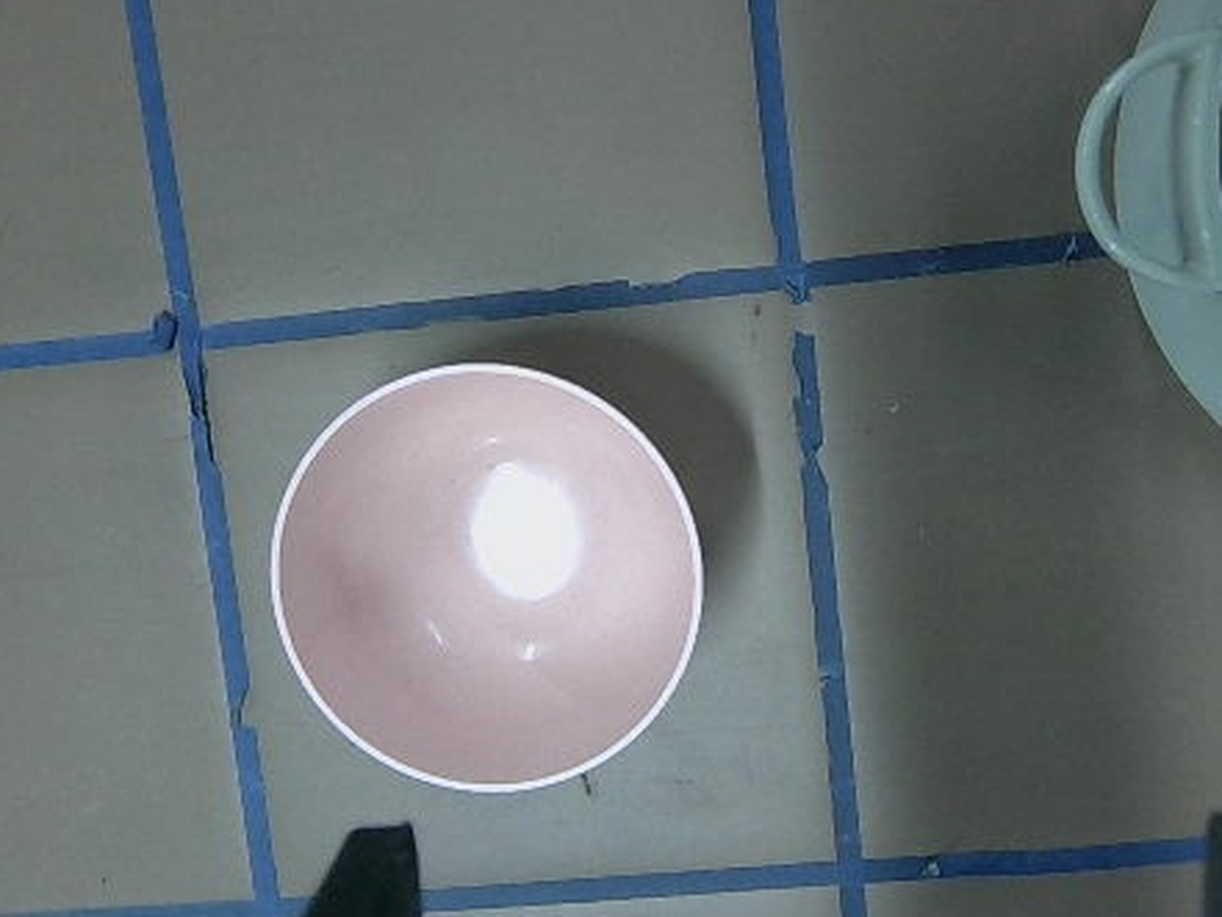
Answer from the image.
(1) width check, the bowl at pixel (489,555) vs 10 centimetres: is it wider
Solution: yep
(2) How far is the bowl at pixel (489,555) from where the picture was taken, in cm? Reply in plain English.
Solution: The z-distance from the camera to the bowl at pixel (489,555) is 50.2 centimetres.
